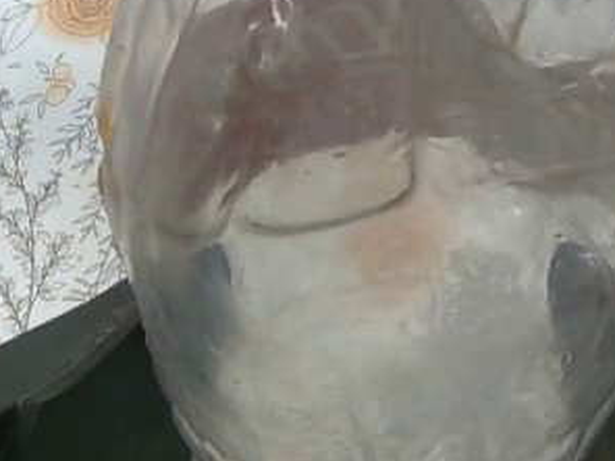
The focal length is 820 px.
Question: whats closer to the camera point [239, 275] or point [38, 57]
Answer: point [239, 275]

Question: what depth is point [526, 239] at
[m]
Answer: 0.074

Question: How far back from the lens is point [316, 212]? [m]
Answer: 0.075

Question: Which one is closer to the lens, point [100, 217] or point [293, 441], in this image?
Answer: point [293, 441]

